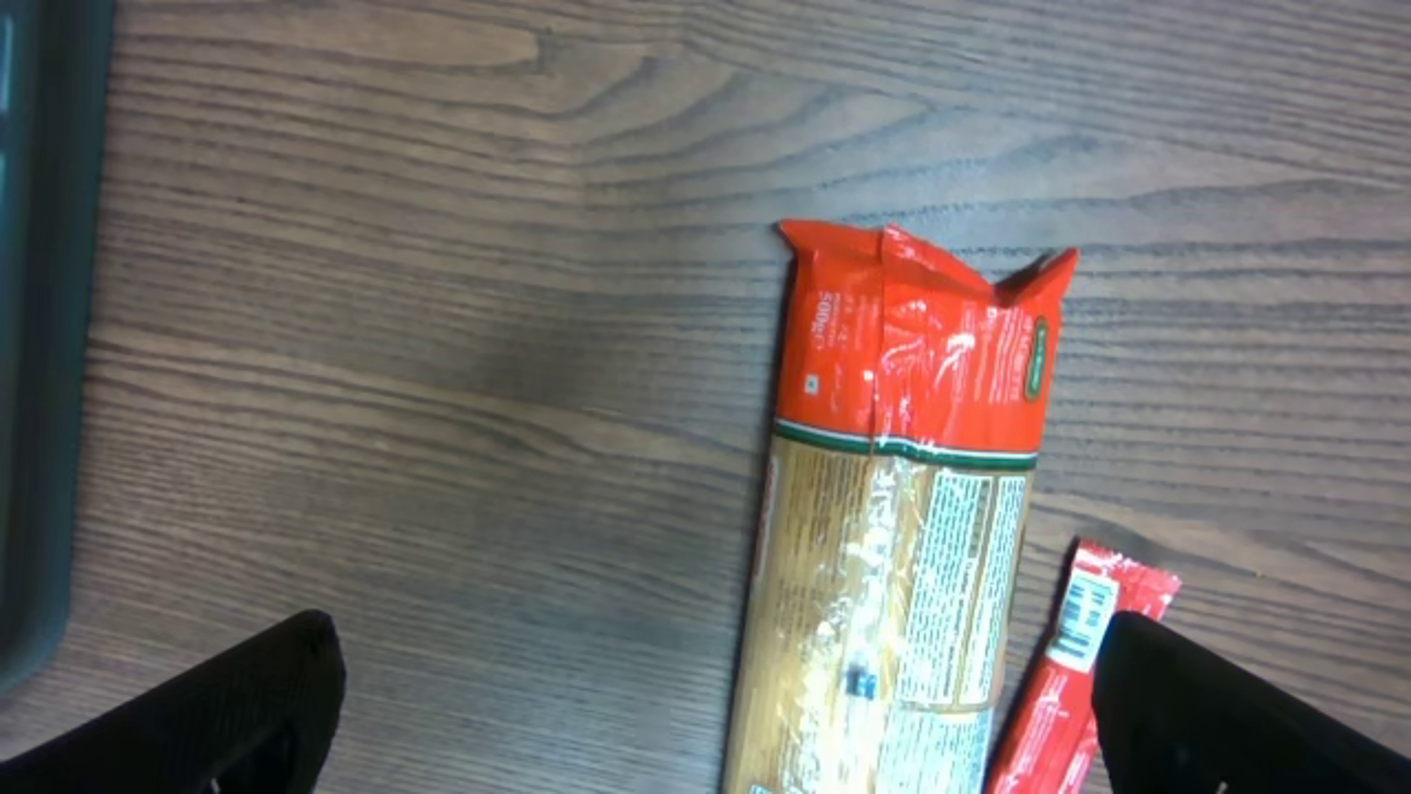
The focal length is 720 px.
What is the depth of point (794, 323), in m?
0.222
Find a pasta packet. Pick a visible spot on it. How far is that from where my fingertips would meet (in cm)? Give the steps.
Where the fingertips would meet: at (701, 652), depth ≈ 9.5 cm
Pasta packet: at (905, 486), depth ≈ 21.0 cm
Ahead = object depth - fingertip depth = 21.0 - 9.5 = 11.5 cm
Right of the fingertips ≈ 5.8 cm
Down from the fingertips ≈ -0.8 cm
Total distance = √(ahead² + right² + down²) = √(11.5² + 5.8² + (-0.8)²) = 12.9 cm
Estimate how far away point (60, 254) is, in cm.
23.4
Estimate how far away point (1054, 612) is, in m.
0.251
